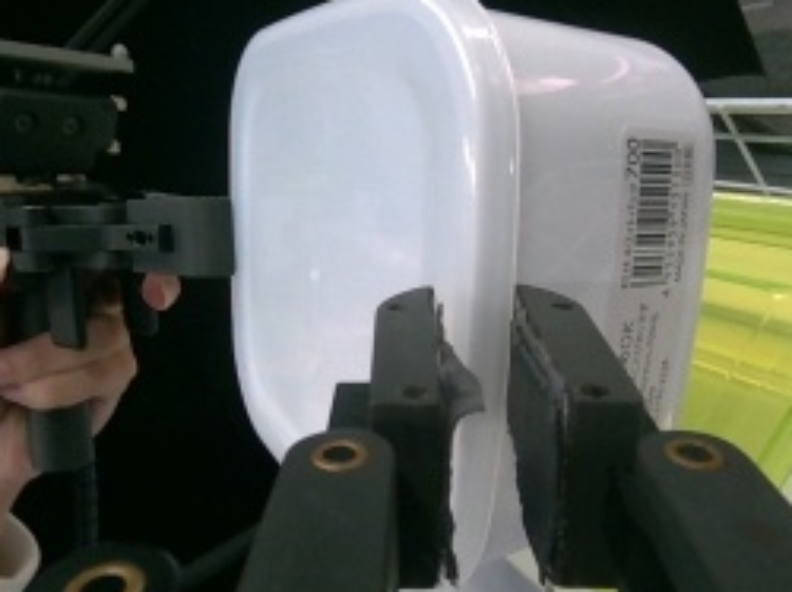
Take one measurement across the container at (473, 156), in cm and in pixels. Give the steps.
Actual size: about 13.4 cm
Opposite edges: (236, 278), (698, 278)
Size in pixels = 698 - 236 = 462 px
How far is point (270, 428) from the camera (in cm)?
21.3
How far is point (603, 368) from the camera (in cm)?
8.1
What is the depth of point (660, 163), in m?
0.147
